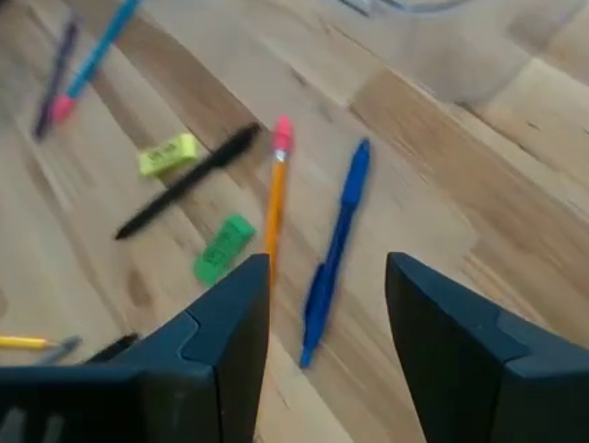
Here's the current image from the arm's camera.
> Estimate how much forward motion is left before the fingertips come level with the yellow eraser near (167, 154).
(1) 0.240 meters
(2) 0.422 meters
(1) 0.240 meters
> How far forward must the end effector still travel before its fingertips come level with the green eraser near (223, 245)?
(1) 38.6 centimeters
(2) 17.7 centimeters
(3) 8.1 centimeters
(2) 17.7 centimeters
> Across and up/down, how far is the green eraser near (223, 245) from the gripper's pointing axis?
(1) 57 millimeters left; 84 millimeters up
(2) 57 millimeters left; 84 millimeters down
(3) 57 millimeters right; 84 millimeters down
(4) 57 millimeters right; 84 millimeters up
(2) 57 millimeters left; 84 millimeters down
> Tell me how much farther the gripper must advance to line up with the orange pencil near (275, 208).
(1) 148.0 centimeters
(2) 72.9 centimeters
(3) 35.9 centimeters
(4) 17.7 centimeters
(4) 17.7 centimeters
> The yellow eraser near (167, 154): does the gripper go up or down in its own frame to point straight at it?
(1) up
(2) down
(2) down
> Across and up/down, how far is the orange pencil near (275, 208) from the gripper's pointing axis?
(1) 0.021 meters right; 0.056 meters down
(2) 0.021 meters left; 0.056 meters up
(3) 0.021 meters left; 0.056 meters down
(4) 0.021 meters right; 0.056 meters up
(3) 0.021 meters left; 0.056 meters down
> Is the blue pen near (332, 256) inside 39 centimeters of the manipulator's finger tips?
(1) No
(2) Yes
(2) Yes
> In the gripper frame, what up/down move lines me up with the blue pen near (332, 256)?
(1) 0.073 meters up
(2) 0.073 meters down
(2) 0.073 meters down
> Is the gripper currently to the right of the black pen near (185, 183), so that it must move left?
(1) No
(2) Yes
(2) Yes
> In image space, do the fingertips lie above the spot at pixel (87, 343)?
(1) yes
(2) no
(1) yes
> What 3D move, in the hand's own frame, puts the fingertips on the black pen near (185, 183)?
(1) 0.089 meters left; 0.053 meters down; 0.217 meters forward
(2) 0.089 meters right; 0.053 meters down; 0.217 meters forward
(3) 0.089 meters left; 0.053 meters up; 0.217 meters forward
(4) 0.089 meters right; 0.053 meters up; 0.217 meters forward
(1) 0.089 meters left; 0.053 meters down; 0.217 meters forward
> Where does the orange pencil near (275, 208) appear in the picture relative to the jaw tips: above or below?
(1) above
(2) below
(1) above
